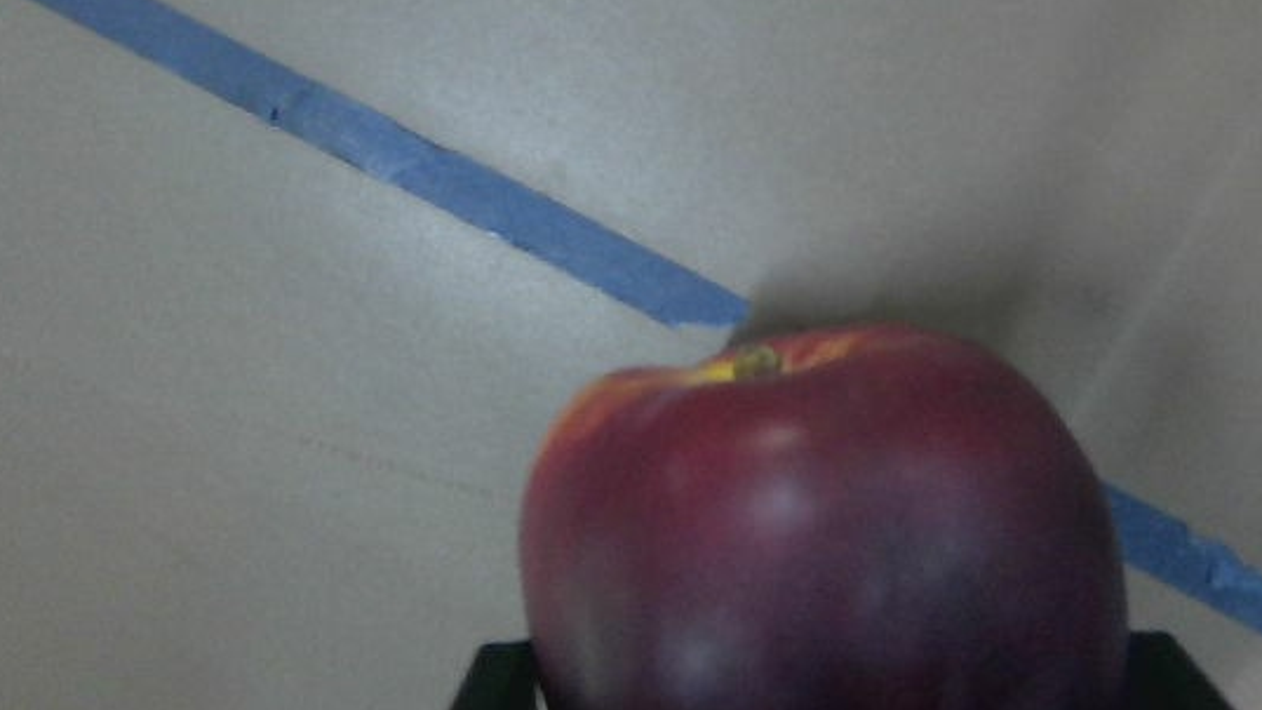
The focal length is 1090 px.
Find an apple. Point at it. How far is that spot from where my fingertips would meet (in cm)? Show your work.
Where the fingertips would meet: at (822, 678), depth ≈ 16.0 cm
Apple: at (821, 565), depth ≈ 11.9 cm
Ahead = object depth - fingertip depth = 11.9 - 16.0 = -4.1 cm
Right of the fingertips ≈ -0.3 cm
Down from the fingertips ≈ -2.7 cm
Total distance = √(ahead² + right² + down²) = √((-4.1)² + (-0.3)² + (-2.7)²) = 4.9 cm
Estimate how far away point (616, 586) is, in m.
0.126
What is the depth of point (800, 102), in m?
0.156
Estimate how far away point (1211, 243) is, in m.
0.149
